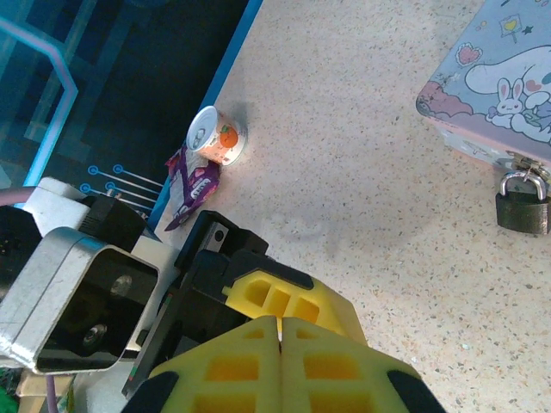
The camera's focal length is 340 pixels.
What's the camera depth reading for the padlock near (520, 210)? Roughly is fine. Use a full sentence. From where the picture was taken, the padlock near (520, 210) is about 0.23 m away.
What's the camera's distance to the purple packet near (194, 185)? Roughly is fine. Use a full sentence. The camera is separated from the purple packet near (194, 185) by 0.54 m.
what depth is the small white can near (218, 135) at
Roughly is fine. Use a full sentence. Seen from the camera, the small white can near (218, 135) lies at a depth of 0.49 m.
